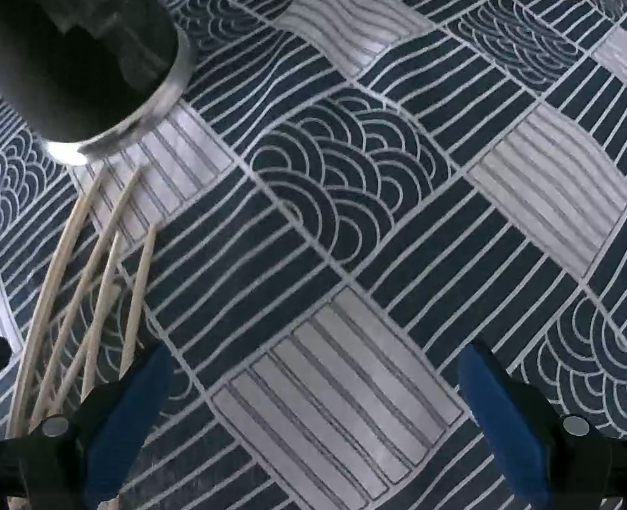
Q: Tell me which of the point at 316,481 and the point at 247,108 sits nearer to the lens.
A: The point at 316,481.
Q: Tell me the distance from the viewpoint to the point at 7,277.
A: 0.171 m.
Q: depth of the point at 450,299
A: 0.148 m.
Q: Could you estimate how far the point at 297,244 is from the camera?
A: 0.161 m.
